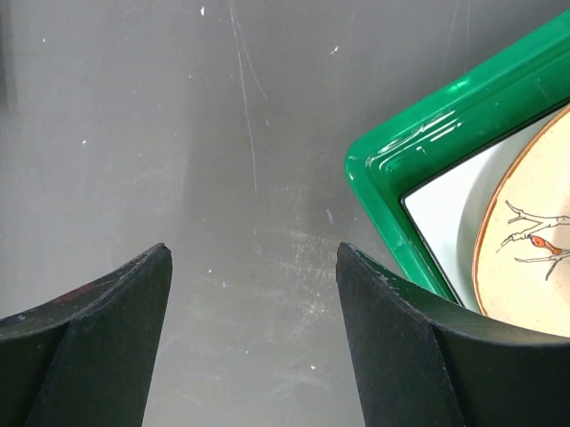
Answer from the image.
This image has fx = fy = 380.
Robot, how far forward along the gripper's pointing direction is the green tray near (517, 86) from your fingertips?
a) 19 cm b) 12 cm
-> b)
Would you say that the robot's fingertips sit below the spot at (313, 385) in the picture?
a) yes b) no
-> b)
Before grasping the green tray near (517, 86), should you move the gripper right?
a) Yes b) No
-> a)
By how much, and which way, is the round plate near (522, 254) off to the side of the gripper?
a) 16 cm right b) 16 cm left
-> a)
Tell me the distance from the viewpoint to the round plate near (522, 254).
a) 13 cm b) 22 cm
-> b)
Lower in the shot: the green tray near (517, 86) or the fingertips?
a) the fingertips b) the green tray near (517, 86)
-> a)
